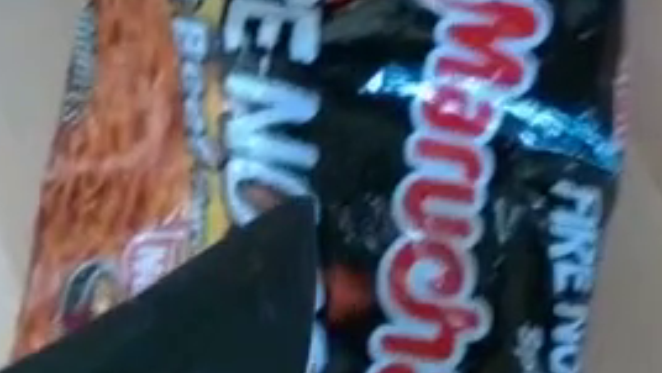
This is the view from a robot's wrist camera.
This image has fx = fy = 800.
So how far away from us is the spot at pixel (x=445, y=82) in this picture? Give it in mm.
115 mm
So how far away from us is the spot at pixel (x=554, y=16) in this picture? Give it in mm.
113 mm
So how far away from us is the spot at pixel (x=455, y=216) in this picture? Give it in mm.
117 mm
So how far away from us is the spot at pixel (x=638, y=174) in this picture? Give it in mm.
141 mm
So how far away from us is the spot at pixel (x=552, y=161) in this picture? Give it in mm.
115 mm
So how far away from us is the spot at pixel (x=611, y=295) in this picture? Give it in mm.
142 mm
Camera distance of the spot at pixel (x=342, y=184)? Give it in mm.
120 mm
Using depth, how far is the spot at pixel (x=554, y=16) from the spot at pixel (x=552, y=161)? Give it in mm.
21 mm
